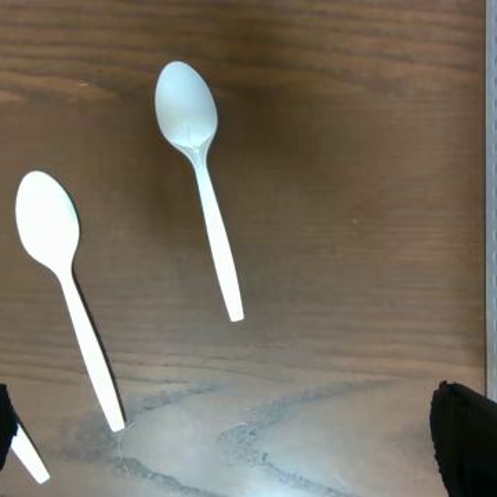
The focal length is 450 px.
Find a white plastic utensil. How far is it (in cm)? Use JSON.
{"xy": [182, 97], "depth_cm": 28.3}
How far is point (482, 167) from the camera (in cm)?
28.1
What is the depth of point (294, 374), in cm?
27.4
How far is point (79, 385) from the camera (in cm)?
27.6
